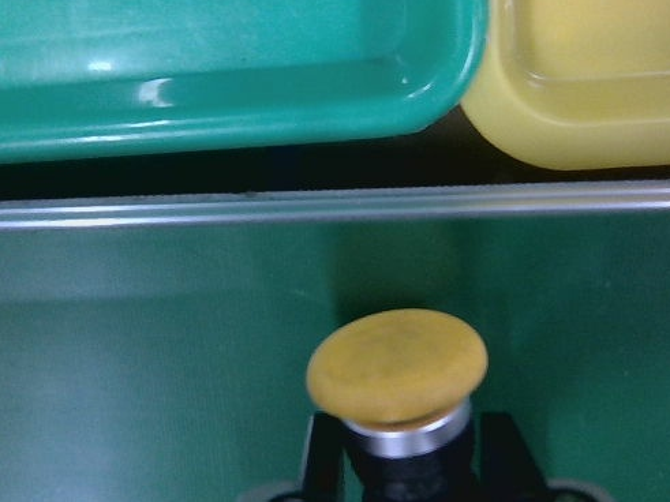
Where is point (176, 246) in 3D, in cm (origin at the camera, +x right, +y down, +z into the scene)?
(-3.6, -0.1, 14.8)

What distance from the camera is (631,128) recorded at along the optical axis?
17.5 cm

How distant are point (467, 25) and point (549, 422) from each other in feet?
0.343

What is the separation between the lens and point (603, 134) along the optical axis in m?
0.176

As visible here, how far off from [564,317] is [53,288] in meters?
0.121

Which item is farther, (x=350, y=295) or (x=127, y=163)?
(x=127, y=163)

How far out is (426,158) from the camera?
20.1 cm

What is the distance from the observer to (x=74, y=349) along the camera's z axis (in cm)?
15.7

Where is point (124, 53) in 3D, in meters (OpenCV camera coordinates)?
(-0.066, -0.062, 0.199)

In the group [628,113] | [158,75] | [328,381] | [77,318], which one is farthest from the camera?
[158,75]

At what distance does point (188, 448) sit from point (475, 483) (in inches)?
2.83

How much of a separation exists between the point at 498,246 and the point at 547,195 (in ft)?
0.059

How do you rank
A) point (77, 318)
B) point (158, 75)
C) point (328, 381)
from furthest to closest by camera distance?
point (158, 75), point (77, 318), point (328, 381)

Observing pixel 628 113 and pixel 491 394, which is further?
pixel 628 113

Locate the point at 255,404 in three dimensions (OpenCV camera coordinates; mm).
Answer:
(-19, 38, 159)

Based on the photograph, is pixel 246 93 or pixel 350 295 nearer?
pixel 350 295

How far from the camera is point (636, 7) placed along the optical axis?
19.1cm

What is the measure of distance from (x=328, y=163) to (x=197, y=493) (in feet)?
0.336

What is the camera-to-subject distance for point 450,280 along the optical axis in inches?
5.82

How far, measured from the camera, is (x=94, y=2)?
0.195 metres

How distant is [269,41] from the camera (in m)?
0.195

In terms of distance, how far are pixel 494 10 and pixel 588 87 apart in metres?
0.047

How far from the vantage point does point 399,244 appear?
146mm
